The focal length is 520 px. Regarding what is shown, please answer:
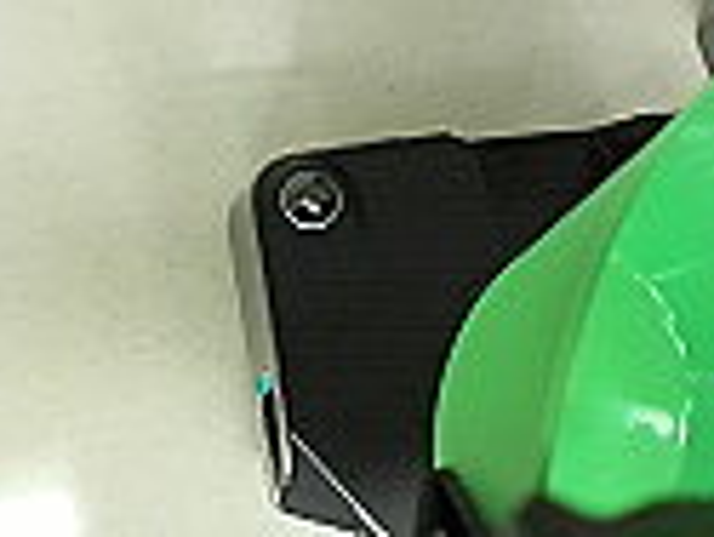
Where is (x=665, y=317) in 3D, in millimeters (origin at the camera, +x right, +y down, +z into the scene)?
(110, 17, 181)

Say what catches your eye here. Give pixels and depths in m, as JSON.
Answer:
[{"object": "green bowl", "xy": [694, 328], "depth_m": 0.179}]

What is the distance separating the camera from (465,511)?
0.362 ft

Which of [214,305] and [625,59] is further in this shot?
[625,59]

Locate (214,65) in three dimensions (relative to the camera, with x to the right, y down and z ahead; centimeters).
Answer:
(-22.3, -31.8, 81.8)

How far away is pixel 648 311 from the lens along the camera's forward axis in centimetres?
18.0

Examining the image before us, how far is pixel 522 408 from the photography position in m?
0.11

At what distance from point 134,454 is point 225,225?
321 mm

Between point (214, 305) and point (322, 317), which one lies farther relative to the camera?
point (214, 305)

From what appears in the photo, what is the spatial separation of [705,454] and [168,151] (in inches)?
29.34

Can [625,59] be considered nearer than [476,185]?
No

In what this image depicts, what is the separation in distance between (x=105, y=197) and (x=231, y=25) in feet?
1.13

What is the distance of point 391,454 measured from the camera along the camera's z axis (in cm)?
41.8

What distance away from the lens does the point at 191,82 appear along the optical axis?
2.632 feet

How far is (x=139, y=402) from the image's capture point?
684 millimetres

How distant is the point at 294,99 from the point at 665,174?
28.58 inches

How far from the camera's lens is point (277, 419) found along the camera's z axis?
441 mm

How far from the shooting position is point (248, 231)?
1.637 feet
